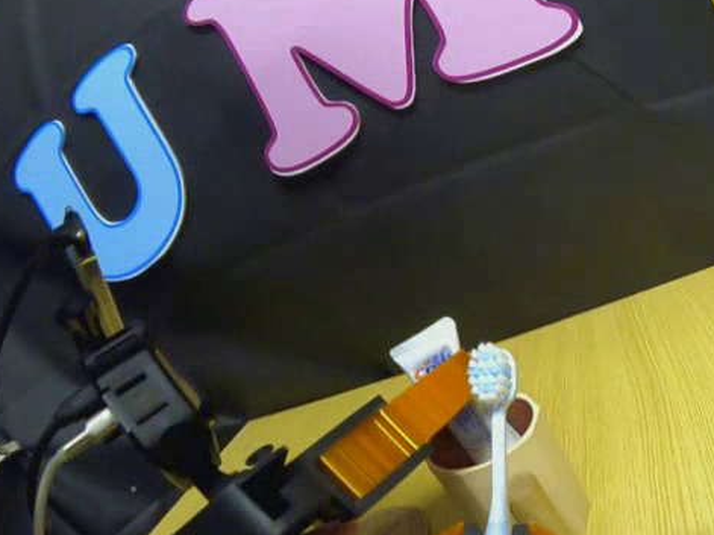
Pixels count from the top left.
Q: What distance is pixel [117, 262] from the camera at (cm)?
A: 67.0 centimeters
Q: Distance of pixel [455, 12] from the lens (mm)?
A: 410 millimeters
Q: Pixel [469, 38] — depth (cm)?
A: 41.8 centimeters
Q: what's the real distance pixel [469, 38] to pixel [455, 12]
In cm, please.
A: 3.4 centimeters
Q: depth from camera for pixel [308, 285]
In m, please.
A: 0.618 meters
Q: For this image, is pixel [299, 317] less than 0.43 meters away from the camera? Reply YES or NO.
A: NO
